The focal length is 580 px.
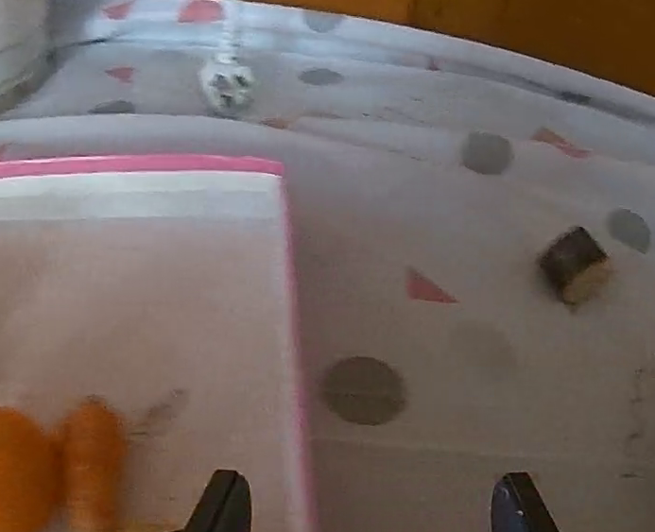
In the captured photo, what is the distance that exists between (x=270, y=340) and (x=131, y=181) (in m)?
0.10

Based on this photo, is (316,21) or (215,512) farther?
(316,21)

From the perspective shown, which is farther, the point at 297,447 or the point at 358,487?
the point at 358,487

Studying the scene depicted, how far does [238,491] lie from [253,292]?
0.13 metres

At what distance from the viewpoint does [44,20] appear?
0.35 meters

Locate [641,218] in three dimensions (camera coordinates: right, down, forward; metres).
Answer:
(0.193, -0.033, 0.323)

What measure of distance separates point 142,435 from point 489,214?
8.09 inches

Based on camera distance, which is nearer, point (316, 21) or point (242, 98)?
point (242, 98)

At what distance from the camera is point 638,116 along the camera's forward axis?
17.17 inches

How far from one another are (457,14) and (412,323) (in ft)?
1.01

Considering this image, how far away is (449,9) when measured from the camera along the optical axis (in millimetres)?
428

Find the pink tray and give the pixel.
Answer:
[294, 277]

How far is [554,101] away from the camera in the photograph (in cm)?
41.2

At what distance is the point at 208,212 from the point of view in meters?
0.26

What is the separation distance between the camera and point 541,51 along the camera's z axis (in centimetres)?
44.0

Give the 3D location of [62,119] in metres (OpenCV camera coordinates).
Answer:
(-0.147, -0.084, 0.293)

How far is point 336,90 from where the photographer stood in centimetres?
38.0

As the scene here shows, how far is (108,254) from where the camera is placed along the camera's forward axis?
23.6 centimetres
